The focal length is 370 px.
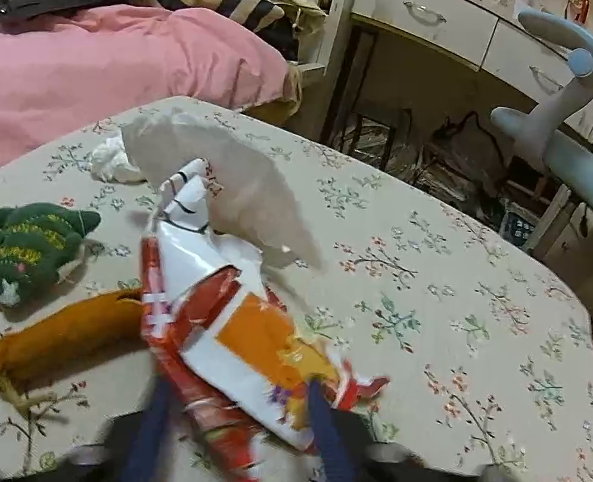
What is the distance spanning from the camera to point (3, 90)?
0.768ft

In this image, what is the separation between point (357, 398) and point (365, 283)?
0.08 meters

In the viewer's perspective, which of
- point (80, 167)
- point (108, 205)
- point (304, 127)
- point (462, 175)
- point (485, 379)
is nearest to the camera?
point (485, 379)

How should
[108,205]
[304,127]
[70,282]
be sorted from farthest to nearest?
[304,127] > [108,205] > [70,282]

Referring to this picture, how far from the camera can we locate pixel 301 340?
146 millimetres

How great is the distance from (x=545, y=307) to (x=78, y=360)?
345 mm

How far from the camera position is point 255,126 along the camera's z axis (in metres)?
0.36

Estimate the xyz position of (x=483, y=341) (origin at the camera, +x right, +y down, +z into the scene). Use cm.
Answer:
(12.4, 6.0, 21.1)

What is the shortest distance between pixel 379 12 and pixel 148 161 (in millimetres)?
1046

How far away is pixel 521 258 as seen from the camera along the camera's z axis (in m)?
0.32

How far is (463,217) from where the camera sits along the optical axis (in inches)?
13.11

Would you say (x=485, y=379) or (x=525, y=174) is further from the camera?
(x=525, y=174)

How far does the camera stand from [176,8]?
571 millimetres

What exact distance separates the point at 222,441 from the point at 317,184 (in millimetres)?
224

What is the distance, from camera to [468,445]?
148 millimetres

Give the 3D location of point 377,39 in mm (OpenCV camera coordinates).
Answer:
(376, -874, 1391)

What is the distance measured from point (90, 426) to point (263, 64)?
1.899 ft

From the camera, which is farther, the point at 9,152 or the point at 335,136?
the point at 335,136

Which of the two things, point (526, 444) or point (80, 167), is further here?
point (80, 167)

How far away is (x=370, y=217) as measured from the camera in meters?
0.28

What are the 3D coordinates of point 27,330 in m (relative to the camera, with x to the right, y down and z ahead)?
(-0.102, 0.031, 0.109)

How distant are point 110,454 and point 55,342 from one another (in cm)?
6.8

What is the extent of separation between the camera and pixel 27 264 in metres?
0.13
